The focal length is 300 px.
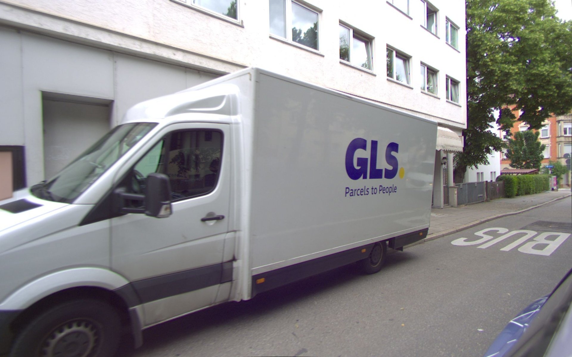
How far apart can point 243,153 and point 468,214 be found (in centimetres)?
1179

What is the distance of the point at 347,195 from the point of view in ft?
13.6

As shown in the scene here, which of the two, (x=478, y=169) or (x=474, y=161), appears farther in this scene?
(x=478, y=169)

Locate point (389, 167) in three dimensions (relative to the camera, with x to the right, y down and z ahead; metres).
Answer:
(1.75, -0.12, 4.84)

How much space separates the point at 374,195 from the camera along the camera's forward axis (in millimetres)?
4618

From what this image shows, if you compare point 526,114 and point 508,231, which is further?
point 526,114

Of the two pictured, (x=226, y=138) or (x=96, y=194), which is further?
(x=226, y=138)

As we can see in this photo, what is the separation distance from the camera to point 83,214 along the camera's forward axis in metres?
2.25

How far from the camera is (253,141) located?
3.09 meters

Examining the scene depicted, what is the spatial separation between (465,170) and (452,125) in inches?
341

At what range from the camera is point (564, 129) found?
4510cm

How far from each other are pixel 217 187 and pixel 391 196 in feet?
10.6

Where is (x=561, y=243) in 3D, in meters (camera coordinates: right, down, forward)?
(6.64, 1.56, 7.03)

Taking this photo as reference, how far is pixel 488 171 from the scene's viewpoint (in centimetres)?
2845

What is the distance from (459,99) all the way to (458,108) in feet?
2.38

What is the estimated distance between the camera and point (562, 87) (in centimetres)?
1744

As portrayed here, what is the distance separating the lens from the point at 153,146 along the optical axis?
8.43ft

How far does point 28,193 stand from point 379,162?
172 inches

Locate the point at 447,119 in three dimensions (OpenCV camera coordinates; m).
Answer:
(7.93, -2.59, 14.19)

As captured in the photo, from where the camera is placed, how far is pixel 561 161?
44.6 metres

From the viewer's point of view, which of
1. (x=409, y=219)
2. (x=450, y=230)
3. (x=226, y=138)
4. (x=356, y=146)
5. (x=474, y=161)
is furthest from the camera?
(x=474, y=161)

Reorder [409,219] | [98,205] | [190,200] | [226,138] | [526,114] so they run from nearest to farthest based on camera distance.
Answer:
1. [98,205]
2. [190,200]
3. [226,138]
4. [409,219]
5. [526,114]

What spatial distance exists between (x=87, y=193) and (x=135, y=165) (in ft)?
1.29
